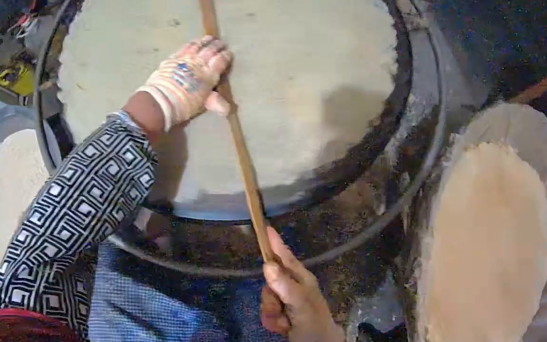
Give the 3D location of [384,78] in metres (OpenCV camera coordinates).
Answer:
(0.181, -0.150, 0.433)

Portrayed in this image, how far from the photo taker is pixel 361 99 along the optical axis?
1.402 ft

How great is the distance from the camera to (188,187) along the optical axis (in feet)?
1.28

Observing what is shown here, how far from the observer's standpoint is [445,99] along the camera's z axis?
18.51 inches

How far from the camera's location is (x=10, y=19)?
2.322 ft

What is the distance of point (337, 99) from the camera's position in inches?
16.74

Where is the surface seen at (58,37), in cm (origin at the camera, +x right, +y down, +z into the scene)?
(-43.9, -29.6, 44.7)

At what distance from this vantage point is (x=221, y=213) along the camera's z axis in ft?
1.29

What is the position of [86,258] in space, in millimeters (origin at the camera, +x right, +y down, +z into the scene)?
(-169, 79, 219)

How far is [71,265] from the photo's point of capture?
19.8 centimetres

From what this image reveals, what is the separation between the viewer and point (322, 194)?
1.339ft

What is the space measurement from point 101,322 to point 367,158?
505 mm

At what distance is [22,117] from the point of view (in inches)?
25.15
